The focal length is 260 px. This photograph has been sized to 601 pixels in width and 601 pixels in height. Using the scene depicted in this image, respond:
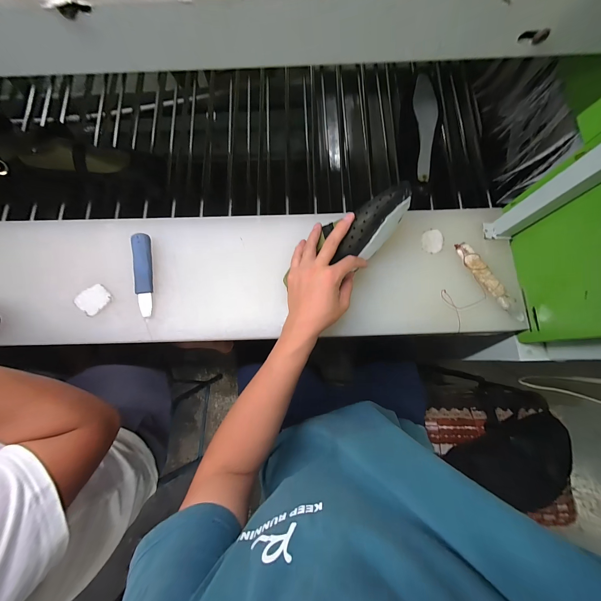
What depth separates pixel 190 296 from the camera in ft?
1.550

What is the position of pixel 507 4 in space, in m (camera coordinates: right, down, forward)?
(0.190, -0.273, 0.239)

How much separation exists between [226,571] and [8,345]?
0.515m

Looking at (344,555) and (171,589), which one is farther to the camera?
(171,589)

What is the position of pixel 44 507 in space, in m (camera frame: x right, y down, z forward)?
(-0.272, 0.220, 0.275)

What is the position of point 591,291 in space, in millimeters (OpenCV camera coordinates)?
(399, -12, 356)

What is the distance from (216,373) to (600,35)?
1266mm

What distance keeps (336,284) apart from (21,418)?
443 millimetres

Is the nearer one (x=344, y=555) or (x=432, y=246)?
(x=344, y=555)

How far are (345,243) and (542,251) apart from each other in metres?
0.330

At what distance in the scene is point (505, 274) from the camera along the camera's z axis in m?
0.466

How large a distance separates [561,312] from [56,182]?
1033 millimetres

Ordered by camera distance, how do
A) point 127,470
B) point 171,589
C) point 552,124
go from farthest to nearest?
point 127,470, point 552,124, point 171,589

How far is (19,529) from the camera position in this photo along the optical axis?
0.844 ft

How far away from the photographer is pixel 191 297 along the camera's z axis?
47.2 centimetres

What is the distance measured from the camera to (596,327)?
354mm

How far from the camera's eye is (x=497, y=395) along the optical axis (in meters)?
0.664

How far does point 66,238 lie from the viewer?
502 mm

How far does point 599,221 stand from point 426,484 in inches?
16.03

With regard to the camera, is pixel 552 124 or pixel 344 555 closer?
pixel 344 555

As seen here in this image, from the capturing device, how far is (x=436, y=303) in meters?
0.455

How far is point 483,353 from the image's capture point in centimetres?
56.0

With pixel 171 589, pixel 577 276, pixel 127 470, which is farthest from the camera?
pixel 127 470
